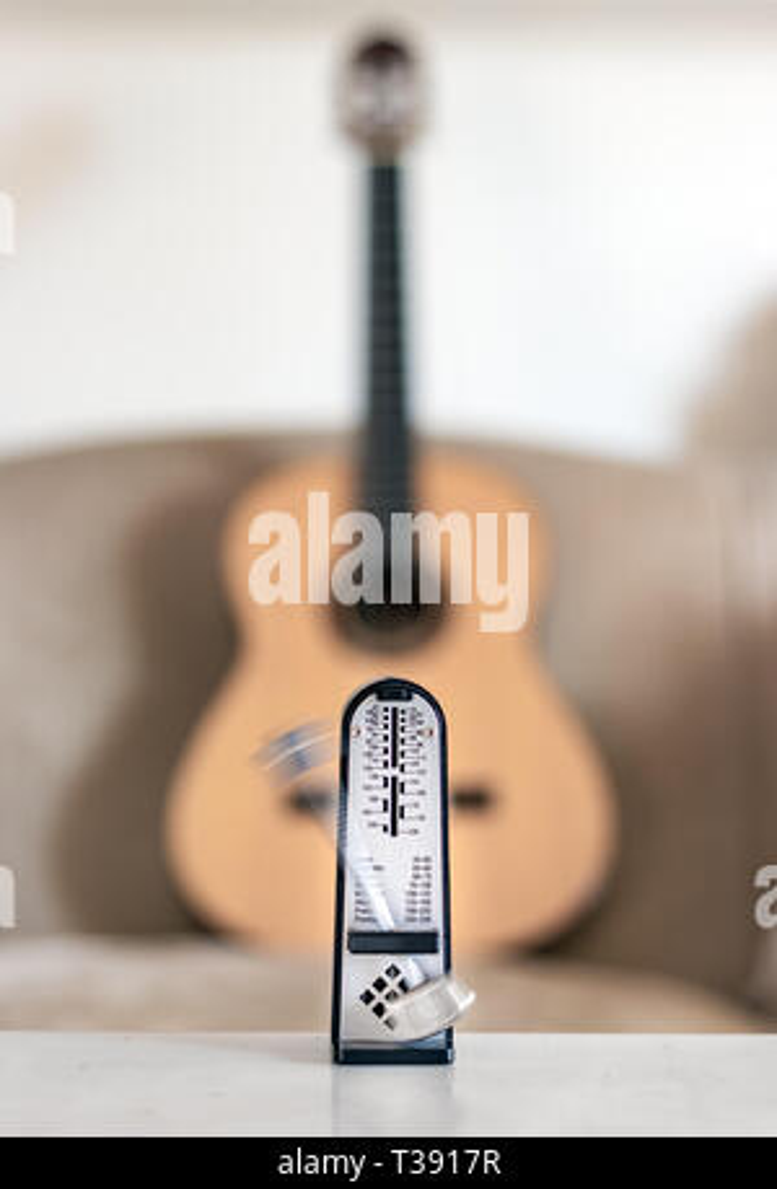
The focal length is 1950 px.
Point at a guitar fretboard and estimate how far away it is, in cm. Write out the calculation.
Location: (387, 353)
Endpoints: (384, 161), (387, 540)
Size in pixels = sqrt((387 - 384)**2 + (540 - 161)**2) = 379 px
Physical size ~ 31.6 cm
Distance = focal length * physical size / size in pixels = 1950 * 31.6 / 379 = 162.6 cm
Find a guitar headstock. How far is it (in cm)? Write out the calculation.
Location: (382, 94)
Endpoints: (382, 37), (382, 154)
Size in pixels = 154 - 37 = 117 px
Physical size ~ 10.2 cm
Distance = focal length * physical size / size in pixels = 1950 * 10.2 / 117 = 170.0 cm
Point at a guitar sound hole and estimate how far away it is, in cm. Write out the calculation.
Location: (389, 620)
Endpoints: (340, 625), (441, 615)
Size in pixels = sqrt((441 - 340)**2 + (625 - 615)**2) = 101 px
Physical size ~ 8.1 cm
Distance = focal length * physical size / size in pixels = 1950 * 8.1 / 101 = 156.4 cm
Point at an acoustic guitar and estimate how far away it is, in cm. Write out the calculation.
Location: (410, 638)
Endpoints: (371, 47), (464, 949)
Size in pixels = sqrt((464 - 371)**2 + (949 - 47)**2) = 907 px
Physical size ~ 74.0 cm
Distance = focal length * physical size / size in pixels = 1950 * 74.0 / 907 = 159.1 cm
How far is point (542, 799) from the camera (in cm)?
158.7
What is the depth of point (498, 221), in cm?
204.1
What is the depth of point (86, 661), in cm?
172.4
